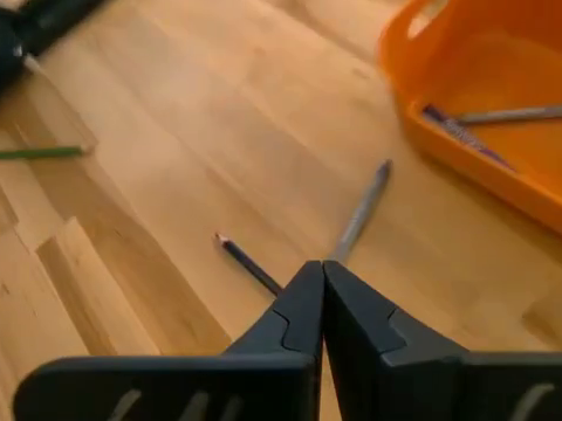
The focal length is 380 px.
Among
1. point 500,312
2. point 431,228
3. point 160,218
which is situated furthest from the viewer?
point 160,218

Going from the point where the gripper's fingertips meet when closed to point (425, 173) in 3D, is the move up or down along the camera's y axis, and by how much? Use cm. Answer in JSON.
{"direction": "up", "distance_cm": 4.4}

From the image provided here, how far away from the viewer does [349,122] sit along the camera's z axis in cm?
29.3

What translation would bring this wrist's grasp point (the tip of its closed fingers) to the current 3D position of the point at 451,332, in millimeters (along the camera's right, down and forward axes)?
(87, 53, 111)

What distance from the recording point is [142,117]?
13.91 inches

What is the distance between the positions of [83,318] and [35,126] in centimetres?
21.8

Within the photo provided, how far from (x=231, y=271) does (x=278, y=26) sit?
233 millimetres

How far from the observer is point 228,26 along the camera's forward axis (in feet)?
1.216

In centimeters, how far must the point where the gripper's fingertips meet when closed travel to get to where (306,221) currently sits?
16.2

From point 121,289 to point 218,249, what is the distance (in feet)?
0.268

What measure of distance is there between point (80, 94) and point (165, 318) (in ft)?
0.853

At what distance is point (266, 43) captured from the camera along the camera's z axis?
348 mm

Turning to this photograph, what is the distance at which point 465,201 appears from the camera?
24.6cm

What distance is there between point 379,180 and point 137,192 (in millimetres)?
198

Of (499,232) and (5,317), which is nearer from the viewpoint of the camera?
(499,232)

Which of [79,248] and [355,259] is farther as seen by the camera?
[79,248]

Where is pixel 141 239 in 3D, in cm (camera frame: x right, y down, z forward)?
(-11.0, 2.3, 30.2)

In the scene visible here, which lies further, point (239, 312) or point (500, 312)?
point (239, 312)

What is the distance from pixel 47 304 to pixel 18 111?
0.227 m

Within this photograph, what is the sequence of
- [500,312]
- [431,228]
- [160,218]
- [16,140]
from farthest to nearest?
[16,140] > [160,218] > [431,228] > [500,312]

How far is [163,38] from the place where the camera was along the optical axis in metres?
0.388

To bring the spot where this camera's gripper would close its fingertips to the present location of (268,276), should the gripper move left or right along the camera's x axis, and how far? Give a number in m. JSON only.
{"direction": "left", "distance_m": 0.021}

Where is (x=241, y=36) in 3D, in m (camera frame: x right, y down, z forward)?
(-0.037, -0.165, 0.360)

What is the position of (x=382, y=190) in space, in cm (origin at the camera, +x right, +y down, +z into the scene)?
(7.1, -1.4, 26.5)

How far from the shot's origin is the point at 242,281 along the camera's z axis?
0.266 m

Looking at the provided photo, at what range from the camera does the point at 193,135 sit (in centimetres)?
32.9

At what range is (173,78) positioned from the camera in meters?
0.361
